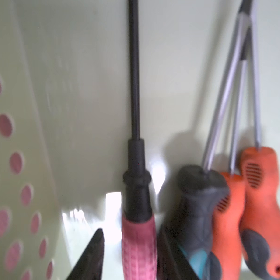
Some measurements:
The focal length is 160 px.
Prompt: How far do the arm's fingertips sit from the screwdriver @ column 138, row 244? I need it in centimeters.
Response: 0.9 cm, roughly.

